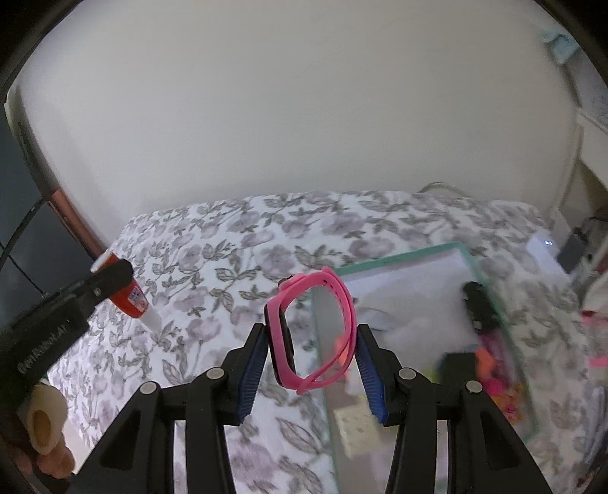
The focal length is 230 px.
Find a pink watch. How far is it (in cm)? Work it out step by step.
Pixel: (292, 287)
Endpoints: (269, 340), (355, 320)
Size in pixels = sqrt((355 - 269)**2 + (340 - 320)**2) = 88 px
True size ~ 4.5 cm
Depth = focal length * true size / size in pixels = 230 * 4.5 / 88 = 11.8 cm
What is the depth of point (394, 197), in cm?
42.2
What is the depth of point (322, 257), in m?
0.360
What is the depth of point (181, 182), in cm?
57.5
